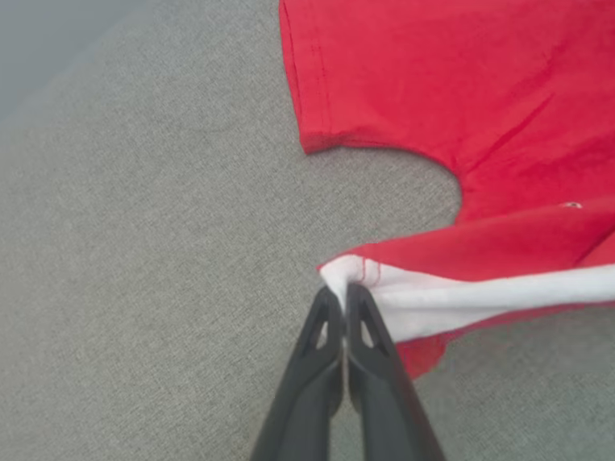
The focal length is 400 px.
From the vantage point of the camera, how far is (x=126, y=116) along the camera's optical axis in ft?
1.038

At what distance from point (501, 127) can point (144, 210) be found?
9.10 inches

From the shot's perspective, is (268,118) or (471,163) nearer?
(471,163)

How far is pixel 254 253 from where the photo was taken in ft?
0.806

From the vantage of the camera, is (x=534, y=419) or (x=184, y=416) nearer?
(x=534, y=419)

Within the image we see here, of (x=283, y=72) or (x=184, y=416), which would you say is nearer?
(x=184, y=416)

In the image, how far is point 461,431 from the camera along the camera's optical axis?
0.192m

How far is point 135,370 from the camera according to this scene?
0.249m

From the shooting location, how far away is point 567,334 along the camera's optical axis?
0.193 m

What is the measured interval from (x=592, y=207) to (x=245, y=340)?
19.5 cm

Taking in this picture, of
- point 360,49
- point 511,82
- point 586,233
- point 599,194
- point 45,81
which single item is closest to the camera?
point 586,233

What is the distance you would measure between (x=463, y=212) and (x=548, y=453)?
134mm

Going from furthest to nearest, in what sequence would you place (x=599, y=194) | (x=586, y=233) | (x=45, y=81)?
1. (x=45, y=81)
2. (x=599, y=194)
3. (x=586, y=233)

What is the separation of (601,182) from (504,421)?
13.7 cm

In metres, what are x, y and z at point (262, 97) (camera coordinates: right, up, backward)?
(-0.029, 0.089, -0.279)

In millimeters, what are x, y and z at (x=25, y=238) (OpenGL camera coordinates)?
(-209, -7, -313)

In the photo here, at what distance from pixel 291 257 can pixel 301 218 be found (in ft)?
0.080

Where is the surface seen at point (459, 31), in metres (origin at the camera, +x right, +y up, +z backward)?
(0.091, 0.119, -0.237)

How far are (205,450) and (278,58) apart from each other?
255 millimetres

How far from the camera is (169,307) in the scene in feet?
0.832

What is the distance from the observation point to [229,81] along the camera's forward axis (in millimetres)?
293

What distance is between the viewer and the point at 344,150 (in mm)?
247

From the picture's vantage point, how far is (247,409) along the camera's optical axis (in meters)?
0.221
